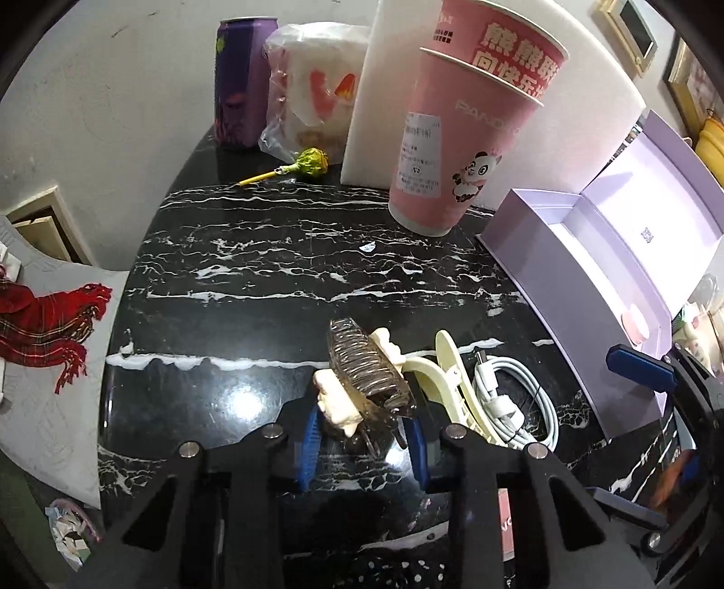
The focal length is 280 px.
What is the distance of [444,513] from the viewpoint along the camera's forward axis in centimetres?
10.4

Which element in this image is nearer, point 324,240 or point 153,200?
point 324,240

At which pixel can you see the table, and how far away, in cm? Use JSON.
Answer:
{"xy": [254, 254], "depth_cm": 16.5}

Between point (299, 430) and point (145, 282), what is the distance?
138 millimetres

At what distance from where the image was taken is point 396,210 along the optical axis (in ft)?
0.678

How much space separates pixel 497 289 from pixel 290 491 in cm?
19.5

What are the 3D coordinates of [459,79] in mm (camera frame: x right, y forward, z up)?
(53, 105, 122)

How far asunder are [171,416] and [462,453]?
12.4 centimetres

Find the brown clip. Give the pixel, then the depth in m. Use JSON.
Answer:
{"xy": [367, 378], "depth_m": 0.097}

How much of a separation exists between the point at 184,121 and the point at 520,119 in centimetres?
46.5

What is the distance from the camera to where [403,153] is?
17.0 centimetres

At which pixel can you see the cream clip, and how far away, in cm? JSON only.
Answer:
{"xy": [446, 383], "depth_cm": 12.1}

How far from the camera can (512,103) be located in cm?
10.6

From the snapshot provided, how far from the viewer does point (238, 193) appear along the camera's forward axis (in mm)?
194

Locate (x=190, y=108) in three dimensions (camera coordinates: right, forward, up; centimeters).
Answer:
(-26.9, 29.2, 31.3)

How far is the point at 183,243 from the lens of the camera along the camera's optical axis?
15.7 centimetres

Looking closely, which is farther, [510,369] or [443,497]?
[510,369]

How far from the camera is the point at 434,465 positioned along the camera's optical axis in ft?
0.223

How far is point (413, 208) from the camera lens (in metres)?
0.193

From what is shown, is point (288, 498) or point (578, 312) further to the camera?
point (578, 312)
